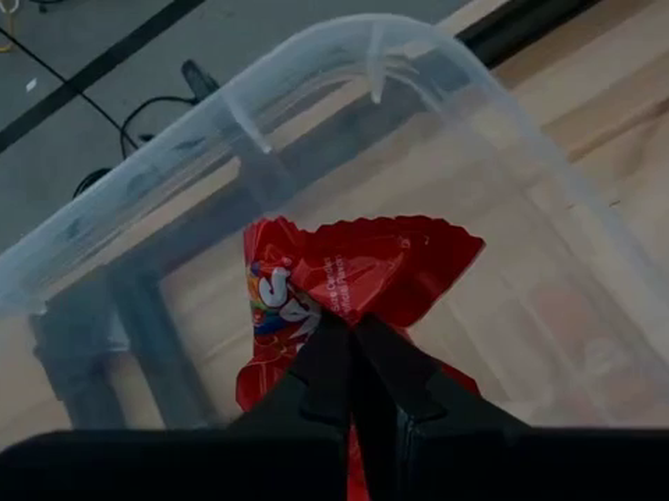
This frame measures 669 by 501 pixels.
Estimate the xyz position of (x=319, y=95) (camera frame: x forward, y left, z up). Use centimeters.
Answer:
(25.8, 0.9, 8.9)

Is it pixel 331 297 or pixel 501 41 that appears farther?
pixel 501 41

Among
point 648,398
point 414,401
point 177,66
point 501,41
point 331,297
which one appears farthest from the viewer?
point 177,66

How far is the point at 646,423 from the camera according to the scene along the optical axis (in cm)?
21.3

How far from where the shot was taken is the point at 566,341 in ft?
0.736

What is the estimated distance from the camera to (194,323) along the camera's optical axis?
0.263 metres

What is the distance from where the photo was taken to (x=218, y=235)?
0.266 meters

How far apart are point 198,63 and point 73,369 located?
1277mm

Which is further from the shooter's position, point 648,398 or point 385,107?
point 385,107

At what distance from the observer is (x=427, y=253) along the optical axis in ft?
0.363

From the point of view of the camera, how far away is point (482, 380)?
0.750ft

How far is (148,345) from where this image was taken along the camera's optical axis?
0.248 metres

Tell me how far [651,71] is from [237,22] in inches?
51.87

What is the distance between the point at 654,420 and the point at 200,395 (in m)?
0.224

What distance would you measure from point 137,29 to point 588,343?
1.580 m

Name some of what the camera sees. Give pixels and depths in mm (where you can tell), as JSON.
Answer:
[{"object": "red packet", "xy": [360, 272], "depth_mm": 105}, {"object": "clear bin", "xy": [32, 265]}]

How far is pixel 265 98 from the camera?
0.117 metres

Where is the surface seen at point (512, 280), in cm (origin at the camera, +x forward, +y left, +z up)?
(23.3, -8.9, -1.5)
